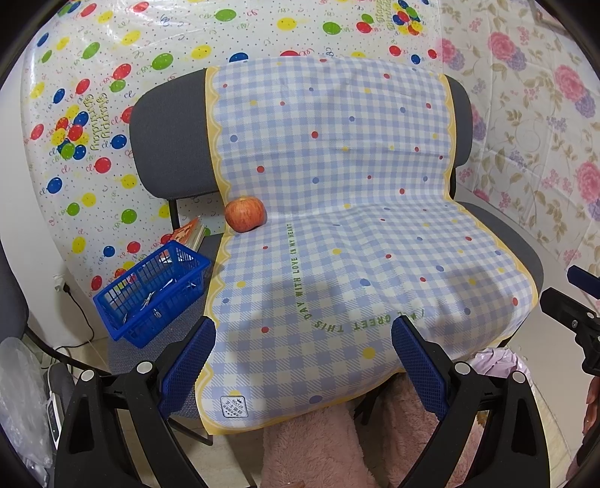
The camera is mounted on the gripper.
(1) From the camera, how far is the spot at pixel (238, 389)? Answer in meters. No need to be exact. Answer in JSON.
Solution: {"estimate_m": 0.21}
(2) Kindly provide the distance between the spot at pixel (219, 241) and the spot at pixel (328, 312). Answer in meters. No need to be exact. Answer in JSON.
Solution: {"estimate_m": 0.27}
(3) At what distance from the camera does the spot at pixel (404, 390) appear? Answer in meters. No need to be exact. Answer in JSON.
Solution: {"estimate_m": 0.28}
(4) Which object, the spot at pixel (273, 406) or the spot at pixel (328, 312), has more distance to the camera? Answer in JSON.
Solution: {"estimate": "spot at pixel (328, 312)"}
